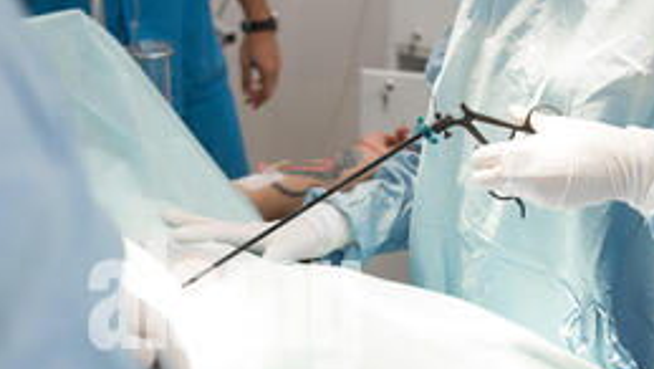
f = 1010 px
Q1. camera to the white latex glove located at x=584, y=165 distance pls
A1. around 0.737 m

